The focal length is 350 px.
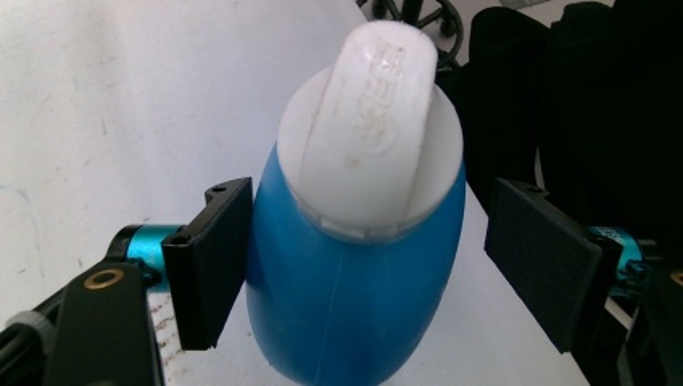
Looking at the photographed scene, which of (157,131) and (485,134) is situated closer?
(157,131)

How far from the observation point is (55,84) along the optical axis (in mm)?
289

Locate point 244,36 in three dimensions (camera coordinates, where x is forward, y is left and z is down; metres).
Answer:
(0.304, 0.085, -0.137)

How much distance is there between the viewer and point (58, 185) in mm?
261

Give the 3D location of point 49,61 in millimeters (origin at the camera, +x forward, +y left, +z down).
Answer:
(297, 251, -113)

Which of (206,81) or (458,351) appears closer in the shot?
(458,351)

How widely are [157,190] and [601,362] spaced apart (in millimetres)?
326

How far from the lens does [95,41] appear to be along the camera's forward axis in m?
0.304

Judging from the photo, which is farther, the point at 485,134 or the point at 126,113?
the point at 485,134

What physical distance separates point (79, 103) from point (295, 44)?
0.603ft

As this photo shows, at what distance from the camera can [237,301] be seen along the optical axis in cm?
23.3

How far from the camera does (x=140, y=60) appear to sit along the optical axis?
29.7cm

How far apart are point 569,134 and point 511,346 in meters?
0.198

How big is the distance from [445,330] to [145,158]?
0.250m

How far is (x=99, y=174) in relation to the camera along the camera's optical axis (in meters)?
0.263

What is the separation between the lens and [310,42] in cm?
30.1

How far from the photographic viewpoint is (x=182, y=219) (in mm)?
251
